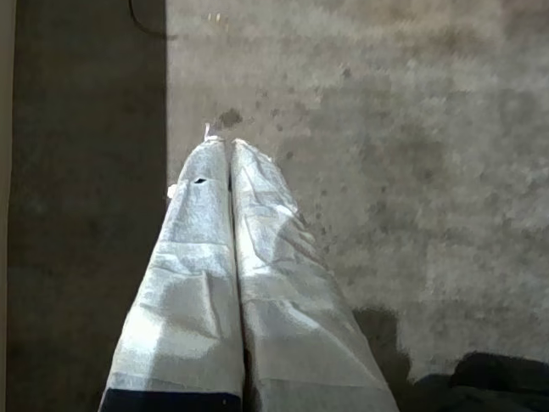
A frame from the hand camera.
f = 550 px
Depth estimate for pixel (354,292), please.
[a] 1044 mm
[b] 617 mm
b
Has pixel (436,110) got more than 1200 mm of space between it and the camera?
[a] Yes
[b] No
b
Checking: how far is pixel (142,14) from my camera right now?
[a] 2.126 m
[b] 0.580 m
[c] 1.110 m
b
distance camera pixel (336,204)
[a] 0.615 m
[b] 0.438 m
a
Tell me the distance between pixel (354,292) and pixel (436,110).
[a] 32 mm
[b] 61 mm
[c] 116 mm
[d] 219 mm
d
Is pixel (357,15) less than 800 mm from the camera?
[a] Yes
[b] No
a
